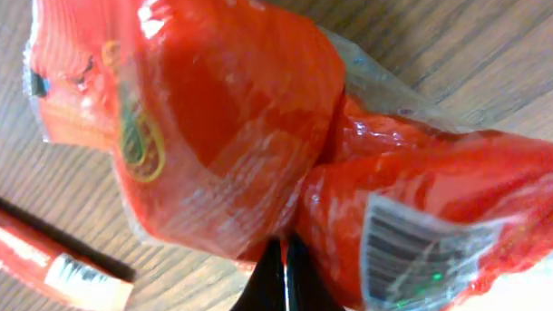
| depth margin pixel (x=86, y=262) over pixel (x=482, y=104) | 59 millimetres. |
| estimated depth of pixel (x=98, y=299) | 145 millimetres. |
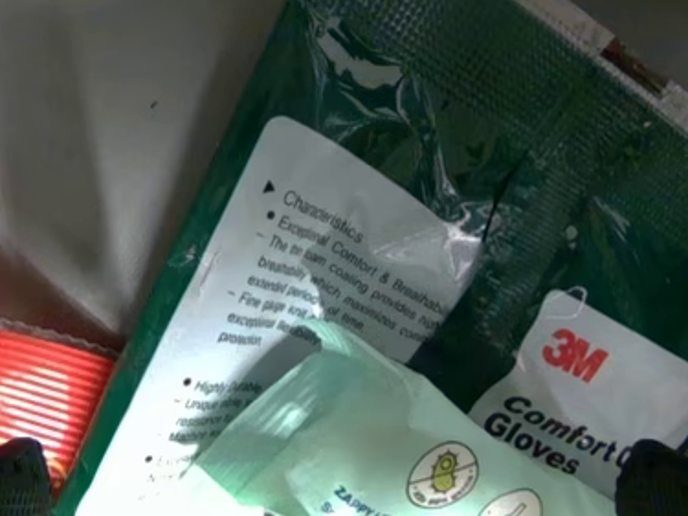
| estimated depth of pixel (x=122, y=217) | 113 millimetres. |
